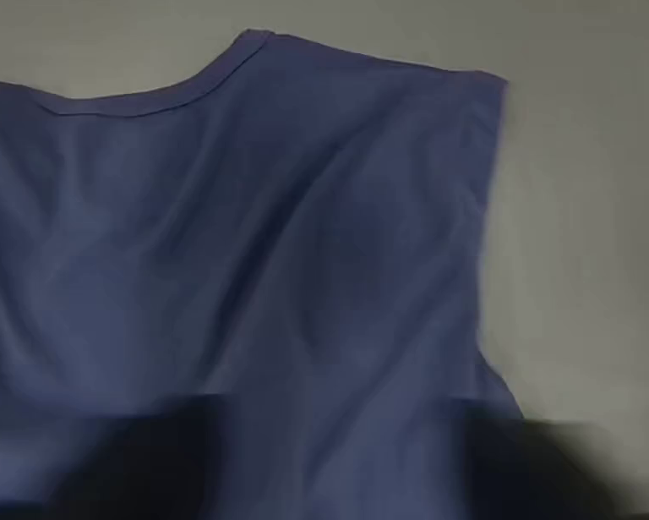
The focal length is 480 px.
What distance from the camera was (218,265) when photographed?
0.853ft

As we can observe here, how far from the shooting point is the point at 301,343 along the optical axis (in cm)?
24.4

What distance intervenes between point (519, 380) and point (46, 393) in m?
0.255

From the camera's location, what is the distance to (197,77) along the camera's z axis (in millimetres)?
303

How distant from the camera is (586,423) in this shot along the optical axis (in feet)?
0.766

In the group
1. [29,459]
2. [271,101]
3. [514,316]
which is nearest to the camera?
[29,459]

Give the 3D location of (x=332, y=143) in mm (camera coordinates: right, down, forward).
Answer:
(5, -70, 284)

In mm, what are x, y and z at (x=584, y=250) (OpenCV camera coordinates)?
(159, -3, 266)

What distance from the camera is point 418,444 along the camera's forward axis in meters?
0.227

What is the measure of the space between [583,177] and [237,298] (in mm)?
231

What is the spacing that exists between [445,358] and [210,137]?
0.190m

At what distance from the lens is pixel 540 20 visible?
1.090ft

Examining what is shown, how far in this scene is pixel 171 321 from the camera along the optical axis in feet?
0.816

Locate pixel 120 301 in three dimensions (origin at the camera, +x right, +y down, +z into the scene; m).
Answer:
(-0.113, 0.025, 0.251)

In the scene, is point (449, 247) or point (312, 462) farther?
point (449, 247)

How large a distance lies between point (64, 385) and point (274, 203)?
0.156 metres

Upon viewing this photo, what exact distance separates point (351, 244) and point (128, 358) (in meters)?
0.136

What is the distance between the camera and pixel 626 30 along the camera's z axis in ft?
1.095

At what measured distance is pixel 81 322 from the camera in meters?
0.245

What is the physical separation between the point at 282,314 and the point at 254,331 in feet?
0.055

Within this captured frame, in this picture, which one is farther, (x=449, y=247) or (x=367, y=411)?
(x=449, y=247)

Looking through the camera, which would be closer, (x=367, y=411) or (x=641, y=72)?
(x=367, y=411)

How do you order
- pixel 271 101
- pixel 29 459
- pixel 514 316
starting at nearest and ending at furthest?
1. pixel 29 459
2. pixel 514 316
3. pixel 271 101
